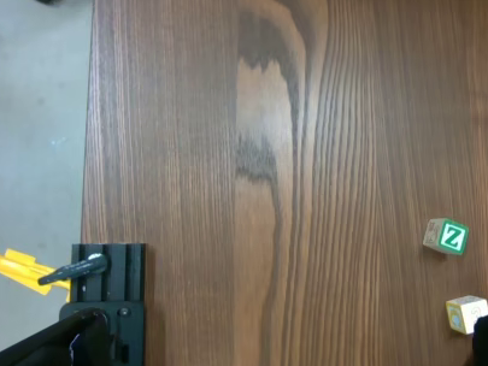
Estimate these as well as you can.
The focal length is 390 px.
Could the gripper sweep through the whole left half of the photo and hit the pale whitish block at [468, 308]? No.
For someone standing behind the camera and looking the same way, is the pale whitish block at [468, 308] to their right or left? Right.
